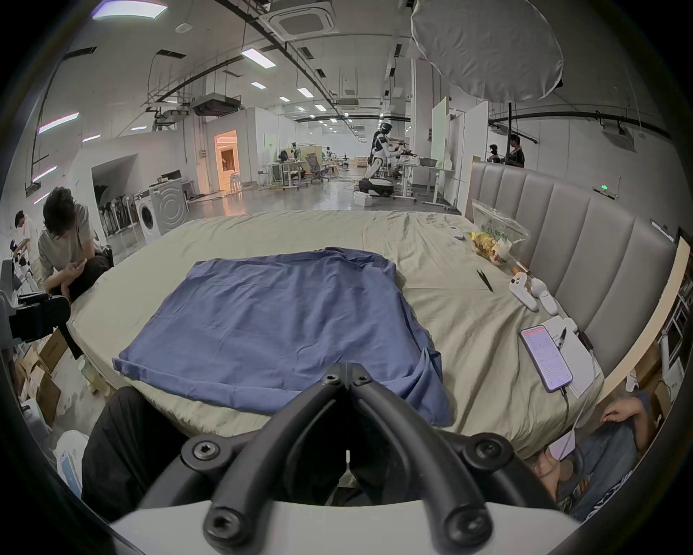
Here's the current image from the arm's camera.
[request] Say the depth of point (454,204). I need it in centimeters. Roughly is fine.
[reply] Roughly 316 centimeters from the viewpoint.
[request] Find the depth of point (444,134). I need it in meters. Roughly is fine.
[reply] 2.94 meters or so.
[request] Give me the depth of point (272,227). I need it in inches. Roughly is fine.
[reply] Estimated at 35 inches.
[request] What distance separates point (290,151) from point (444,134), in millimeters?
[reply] Close to 4807 millimeters.
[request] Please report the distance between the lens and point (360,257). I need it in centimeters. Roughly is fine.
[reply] 58 centimeters or so.
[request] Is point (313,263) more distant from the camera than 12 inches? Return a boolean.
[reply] True
